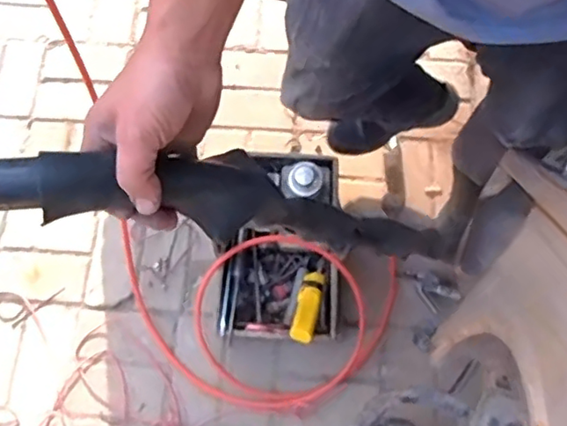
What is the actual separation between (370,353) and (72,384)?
1.837 feet

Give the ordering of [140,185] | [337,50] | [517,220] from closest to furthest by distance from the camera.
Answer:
[140,185], [337,50], [517,220]

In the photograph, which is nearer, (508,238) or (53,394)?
(508,238)

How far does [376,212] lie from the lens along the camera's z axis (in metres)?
1.26

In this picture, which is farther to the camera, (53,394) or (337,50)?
(53,394)

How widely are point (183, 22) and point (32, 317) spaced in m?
0.99

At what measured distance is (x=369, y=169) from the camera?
1.28 metres

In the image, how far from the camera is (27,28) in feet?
4.43

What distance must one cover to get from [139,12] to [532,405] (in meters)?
1.24

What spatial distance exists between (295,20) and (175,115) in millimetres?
355

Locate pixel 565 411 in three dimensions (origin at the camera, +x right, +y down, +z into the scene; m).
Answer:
(0.158, 0.108, 0.356)

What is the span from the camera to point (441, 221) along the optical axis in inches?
49.36

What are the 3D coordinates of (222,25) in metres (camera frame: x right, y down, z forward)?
(-0.039, -0.122, 0.374)

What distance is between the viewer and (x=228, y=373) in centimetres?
113.6

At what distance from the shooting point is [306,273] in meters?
1.19

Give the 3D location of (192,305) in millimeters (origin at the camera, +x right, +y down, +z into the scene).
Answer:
(-173, 170, 1178)

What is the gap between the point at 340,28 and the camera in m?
0.61

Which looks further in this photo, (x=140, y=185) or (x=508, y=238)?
(x=508, y=238)

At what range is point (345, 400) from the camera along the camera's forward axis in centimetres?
117.5

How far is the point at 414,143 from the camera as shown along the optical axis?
1269 millimetres

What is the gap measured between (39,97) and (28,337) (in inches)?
20.27

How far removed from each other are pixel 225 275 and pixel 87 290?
0.28m

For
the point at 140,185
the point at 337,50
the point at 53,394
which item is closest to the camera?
the point at 140,185
